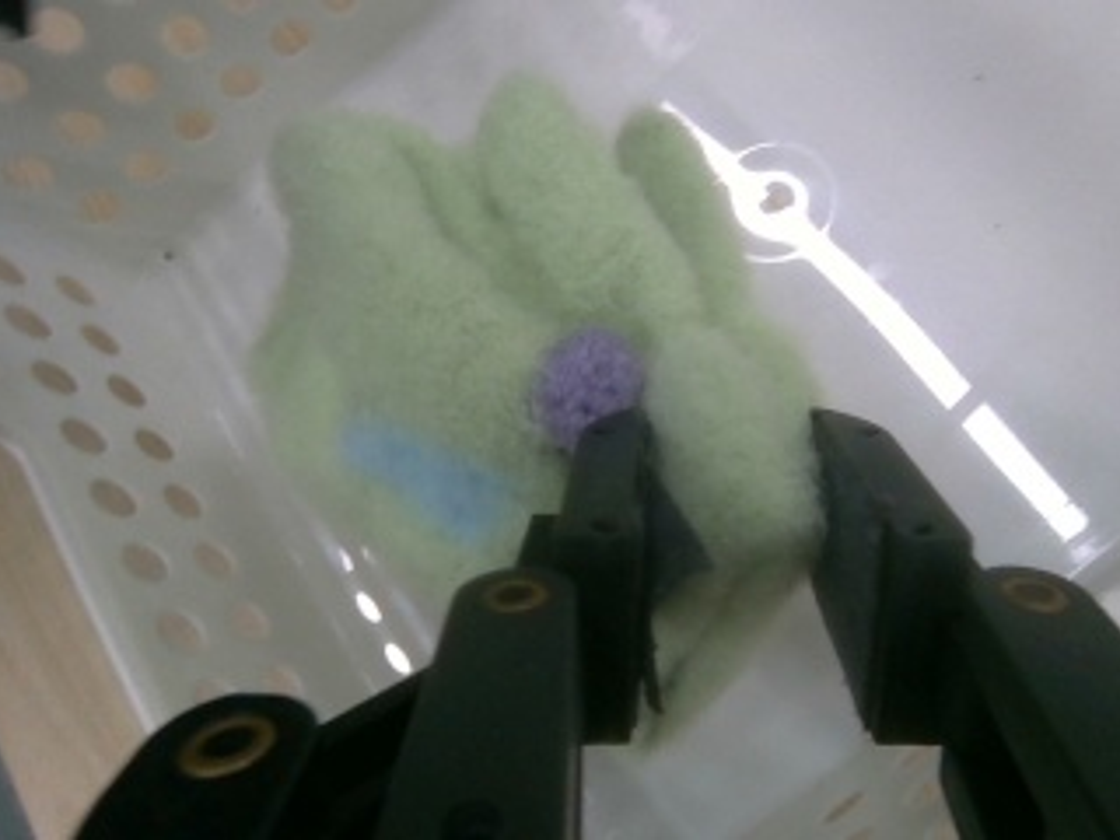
Input: I need the image direction: is the small purple knitted knob up or down from the green plush toy in this shot?
Output: down
Input: To get to the green plush toy in this view, which way must the basket @ (1093,299) slide, left or right?
Output: left
Input: Is the small purple knitted knob under 26mm wide?
Output: Yep.
Input: Relative to the basket @ (1093,299), is the small purple knitted knob on the left or the right in the image?
Output: left
Input: The small purple knitted knob is fixed. To meet it, should the basket @ (1093,299) go farther from the camera or closer to the camera? Reply with one of those two words.
Output: closer
Input: Answer farther or closer: relative to the camera, which way must the green plush toy move to reach the basket @ (1093,299)?
Output: farther
